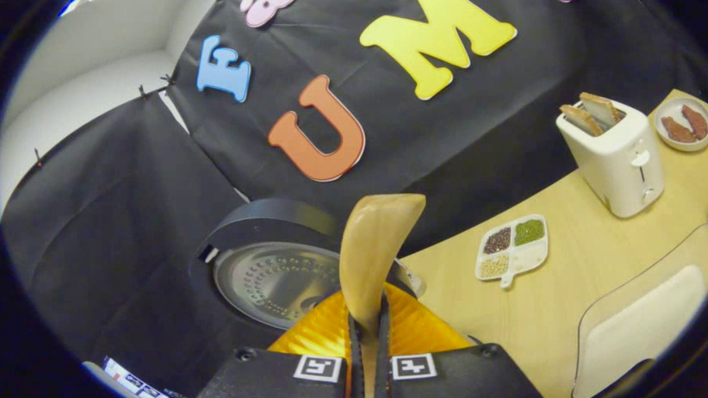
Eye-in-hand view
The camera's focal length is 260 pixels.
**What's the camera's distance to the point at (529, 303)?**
307 millimetres

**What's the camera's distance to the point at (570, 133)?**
313 millimetres

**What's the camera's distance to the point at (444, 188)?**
685 millimetres

